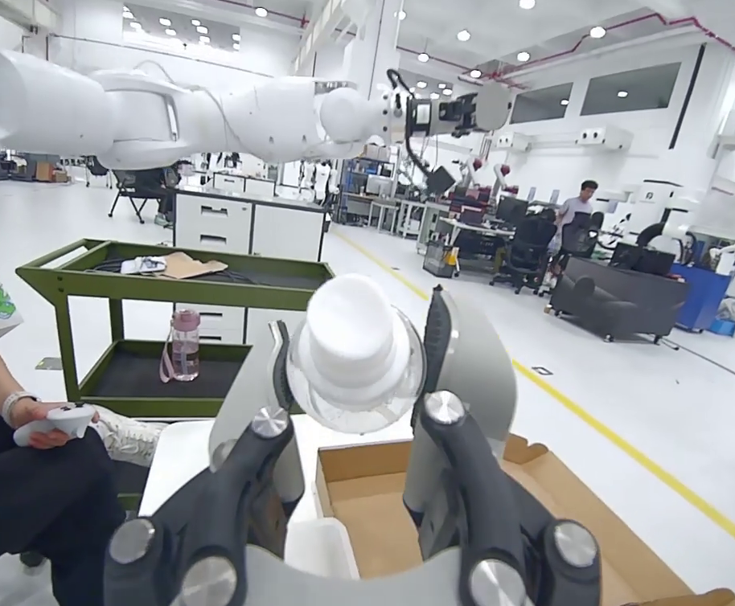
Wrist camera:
Q: Range to the spot at pixel (x=362, y=213)?
A. 6.2 m B. 3.3 m C. 11.9 m
A: A. 6.2 m
Q: How much distance separates the camera from the spot at pixel (x=620, y=268)?
A. 3.2 m B. 1.9 m
A: A. 3.2 m
Q: how far away is the spot at pixel (x=128, y=208) from the camera in this shot
A. 2.5 m B. 4.5 m
A: B. 4.5 m
Q: Depth-wise, the spot at pixel (x=228, y=332) or the spot at pixel (x=208, y=106): which comes first?
A. the spot at pixel (x=208, y=106) B. the spot at pixel (x=228, y=332)
A: A. the spot at pixel (x=208, y=106)
Q: how far between the spot at pixel (x=620, y=268) and the spot at pixel (x=433, y=83)
A. 4.9 m B. 7.7 m
A: A. 4.9 m
Q: depth from camera for the spot at pixel (x=433, y=83)
A. 13.4 m B. 6.5 m C. 3.2 m
A: B. 6.5 m
Q: what depth is the spot at pixel (x=551, y=165) at
A. 3.2 m B. 6.3 m
A: B. 6.3 m
